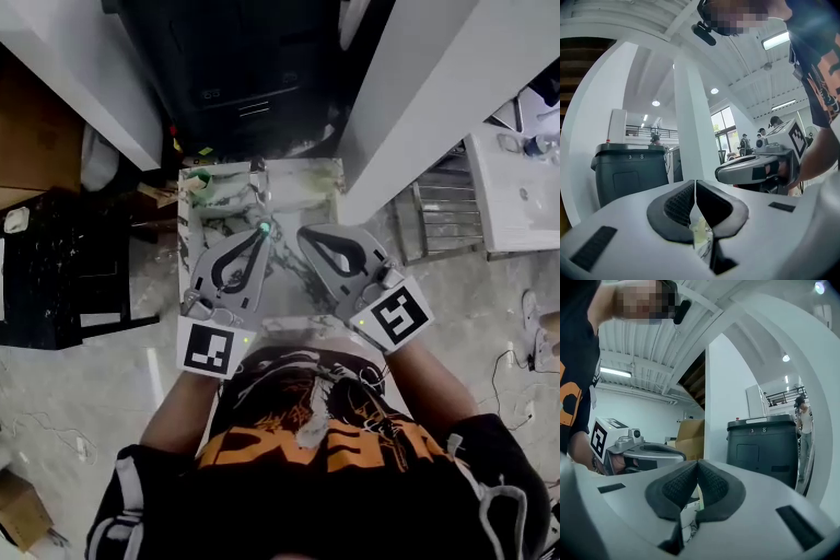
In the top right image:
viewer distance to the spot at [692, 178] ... 55.4 cm
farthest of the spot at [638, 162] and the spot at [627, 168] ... the spot at [638, 162]
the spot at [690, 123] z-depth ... 60.5 cm
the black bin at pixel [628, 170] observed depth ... 39.2 cm
